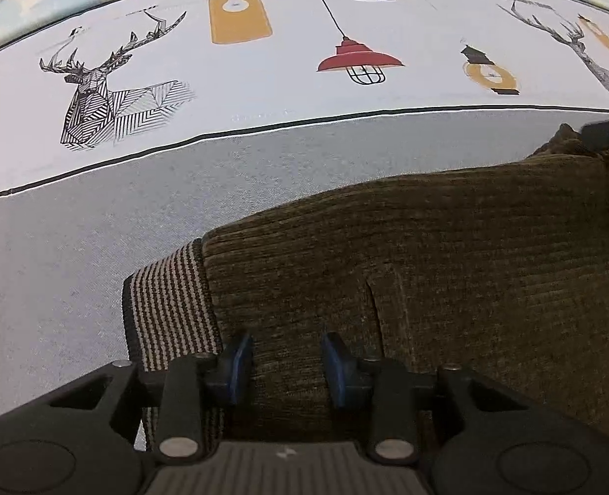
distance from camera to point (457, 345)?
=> 15.3 cm.
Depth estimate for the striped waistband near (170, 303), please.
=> 13.2 cm.
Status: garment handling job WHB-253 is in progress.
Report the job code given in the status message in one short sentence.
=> The job code is WHB-253.
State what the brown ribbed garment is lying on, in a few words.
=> On a gray surface
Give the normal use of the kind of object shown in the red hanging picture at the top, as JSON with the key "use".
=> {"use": "giving light"}
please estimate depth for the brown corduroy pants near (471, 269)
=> 16.8 cm.
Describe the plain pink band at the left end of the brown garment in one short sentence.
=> The band isn't plain pink; it has dark and light stripes.
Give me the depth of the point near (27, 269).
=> 19.7 cm.
